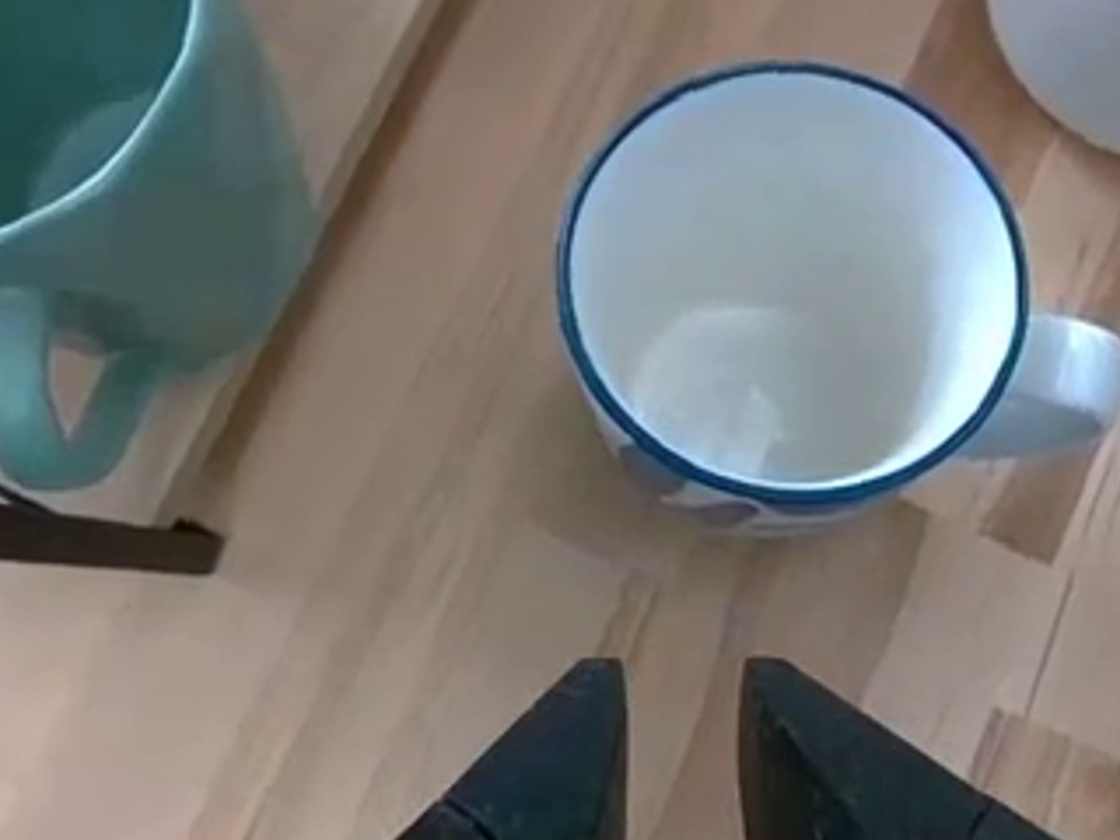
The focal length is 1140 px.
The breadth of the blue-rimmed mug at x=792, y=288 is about 8 cm.
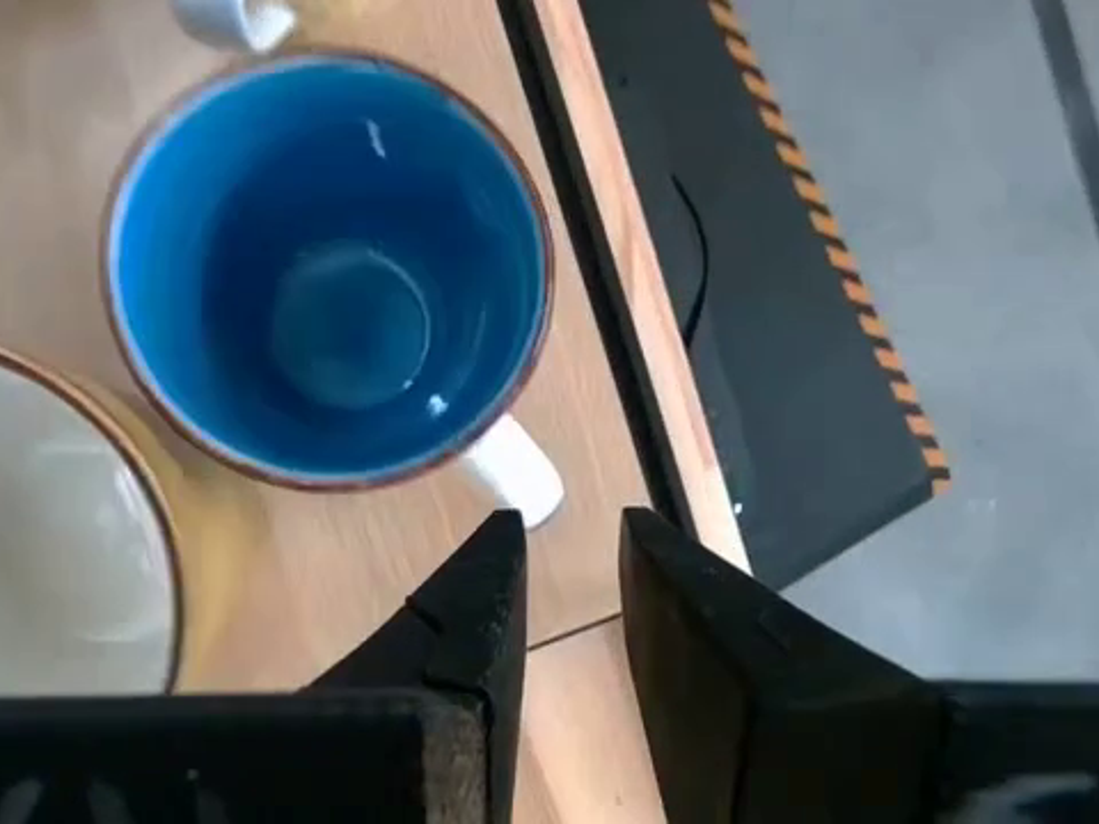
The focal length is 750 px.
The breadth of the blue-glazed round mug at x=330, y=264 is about 9 cm.
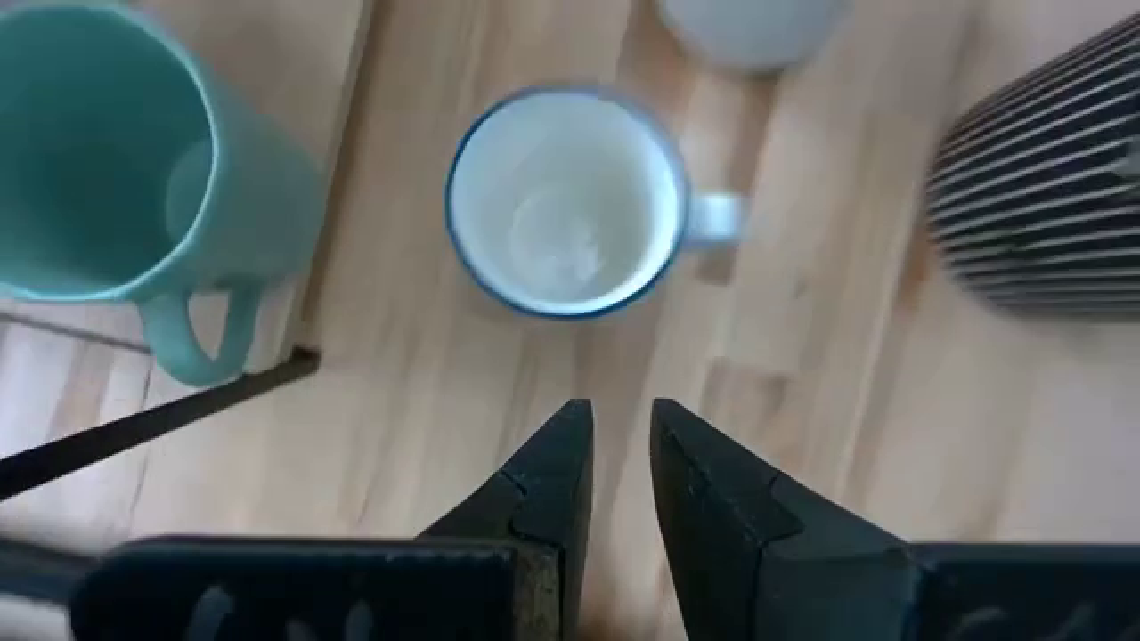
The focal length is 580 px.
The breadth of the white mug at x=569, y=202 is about 8 cm.
